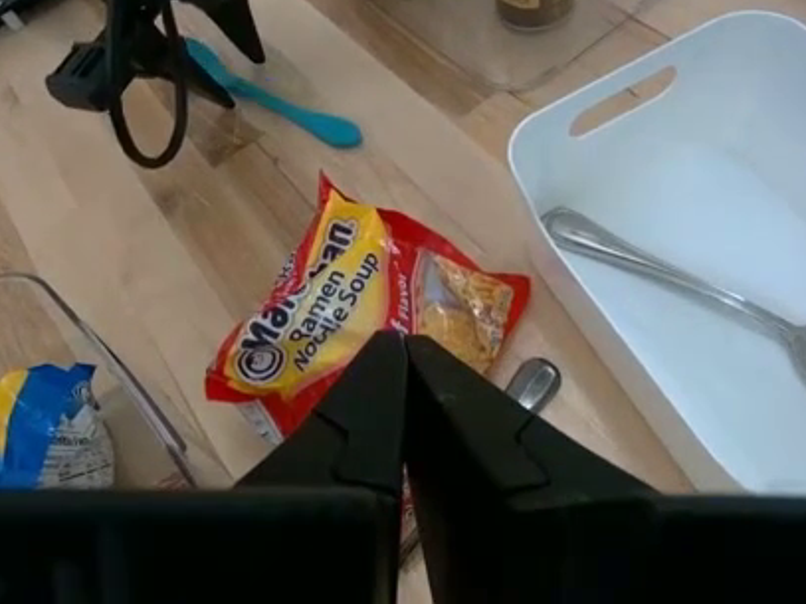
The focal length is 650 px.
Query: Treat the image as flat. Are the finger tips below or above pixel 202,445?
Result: above
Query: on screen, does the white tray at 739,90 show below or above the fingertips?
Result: above
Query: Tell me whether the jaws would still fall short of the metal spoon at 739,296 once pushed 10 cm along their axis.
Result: yes
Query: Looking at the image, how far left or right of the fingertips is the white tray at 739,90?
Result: 177 mm right
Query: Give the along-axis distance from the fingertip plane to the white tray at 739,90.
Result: ~218 mm
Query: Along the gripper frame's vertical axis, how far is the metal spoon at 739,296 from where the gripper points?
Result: 70 mm down
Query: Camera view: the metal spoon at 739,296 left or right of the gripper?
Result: right
